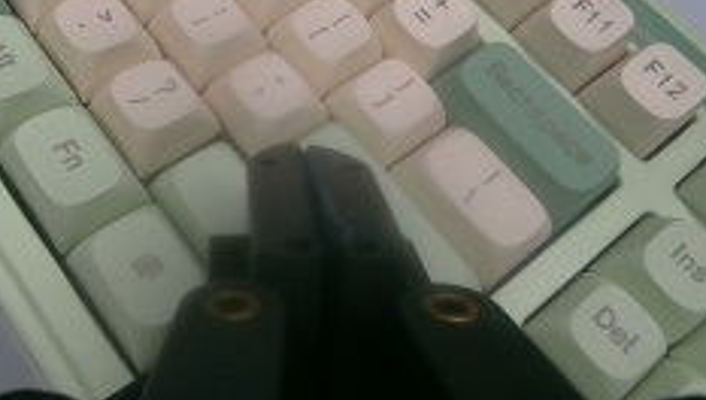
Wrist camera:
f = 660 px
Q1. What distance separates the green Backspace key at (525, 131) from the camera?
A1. ~5.0 inches

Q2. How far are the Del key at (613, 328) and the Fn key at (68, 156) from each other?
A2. ~3.7 inches

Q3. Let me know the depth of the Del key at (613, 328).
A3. ~4.6 inches

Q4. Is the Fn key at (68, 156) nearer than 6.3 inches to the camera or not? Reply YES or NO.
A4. YES

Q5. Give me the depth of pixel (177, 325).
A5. ~2.7 inches

